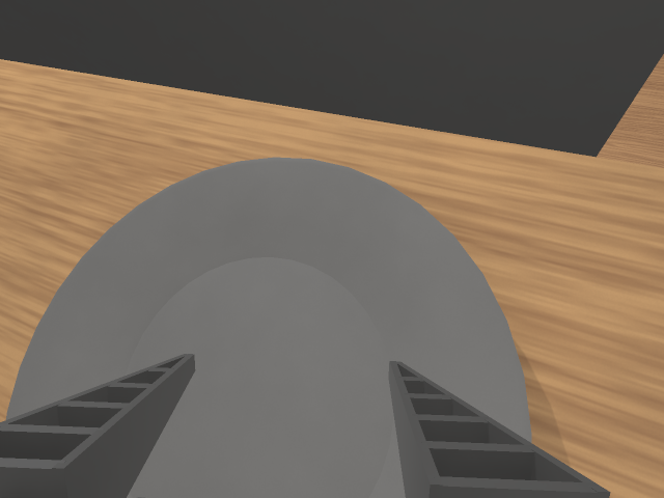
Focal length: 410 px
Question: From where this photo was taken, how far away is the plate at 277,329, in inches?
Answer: 8.5 inches

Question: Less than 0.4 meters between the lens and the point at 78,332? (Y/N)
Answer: Y

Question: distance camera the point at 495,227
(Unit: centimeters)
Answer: 21.1 centimeters

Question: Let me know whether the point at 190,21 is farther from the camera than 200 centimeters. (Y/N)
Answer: N

